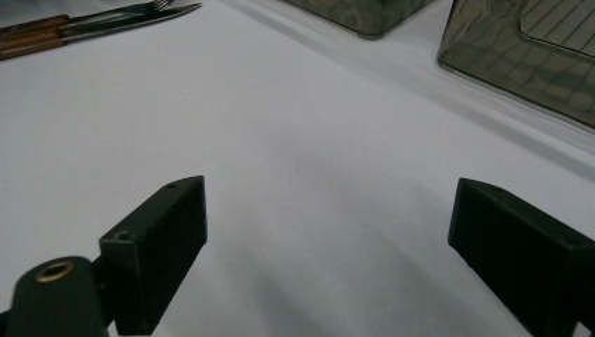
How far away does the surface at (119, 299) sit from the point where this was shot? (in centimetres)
I'd say 6.2 cm.
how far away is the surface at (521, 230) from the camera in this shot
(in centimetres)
Depth: 6.7 cm.
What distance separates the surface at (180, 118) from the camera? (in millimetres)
About 175 mm.
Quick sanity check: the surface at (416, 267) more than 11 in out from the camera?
nope
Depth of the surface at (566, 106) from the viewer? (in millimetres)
Approximately 149 mm.
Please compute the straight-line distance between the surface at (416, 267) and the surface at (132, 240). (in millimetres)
Around 97 mm, point to point.
